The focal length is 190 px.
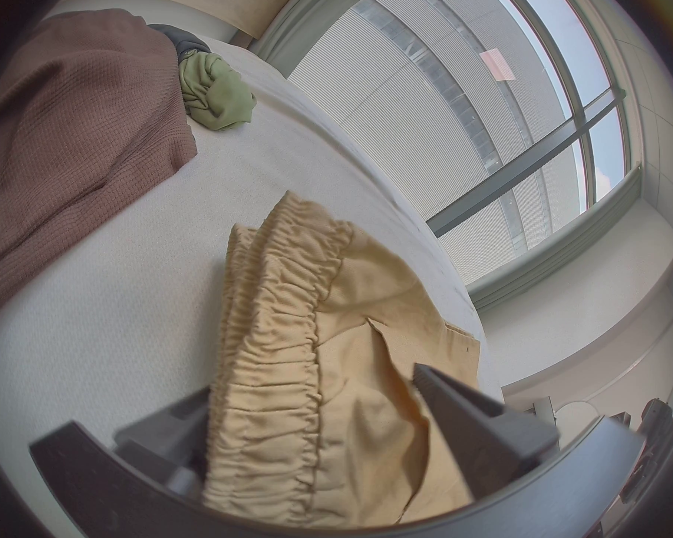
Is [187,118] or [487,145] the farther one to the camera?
[487,145]

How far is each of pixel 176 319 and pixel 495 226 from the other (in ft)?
5.750

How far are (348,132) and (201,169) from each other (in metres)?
1.158

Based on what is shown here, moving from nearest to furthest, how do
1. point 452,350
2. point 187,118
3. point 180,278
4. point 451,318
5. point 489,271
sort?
1. point 180,278
2. point 187,118
3. point 452,350
4. point 451,318
5. point 489,271

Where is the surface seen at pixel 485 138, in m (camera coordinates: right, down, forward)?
(0.966, -0.846, 0.899)

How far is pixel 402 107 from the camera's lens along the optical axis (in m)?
0.864

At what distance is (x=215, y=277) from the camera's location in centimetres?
8.8

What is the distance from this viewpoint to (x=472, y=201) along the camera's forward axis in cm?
113.0

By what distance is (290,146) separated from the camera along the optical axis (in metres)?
0.237

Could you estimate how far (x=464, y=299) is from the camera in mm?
775

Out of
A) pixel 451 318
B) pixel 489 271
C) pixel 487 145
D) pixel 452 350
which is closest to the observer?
pixel 452 350

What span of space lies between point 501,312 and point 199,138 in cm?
224.0

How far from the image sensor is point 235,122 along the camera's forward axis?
0.147 meters

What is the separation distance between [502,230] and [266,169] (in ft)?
5.725

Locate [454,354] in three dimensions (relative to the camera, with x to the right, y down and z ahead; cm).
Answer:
(17.7, 12.8, 24.6)

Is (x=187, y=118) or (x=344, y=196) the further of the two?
(x=344, y=196)

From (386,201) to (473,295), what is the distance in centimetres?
151.7

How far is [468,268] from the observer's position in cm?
147.3

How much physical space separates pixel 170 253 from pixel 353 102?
1236 mm

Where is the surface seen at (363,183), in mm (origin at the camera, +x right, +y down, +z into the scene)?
(61, -191, 406)

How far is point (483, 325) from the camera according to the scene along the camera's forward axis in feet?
5.095

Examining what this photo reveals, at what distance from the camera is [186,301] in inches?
2.83

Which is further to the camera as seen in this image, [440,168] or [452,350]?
[440,168]
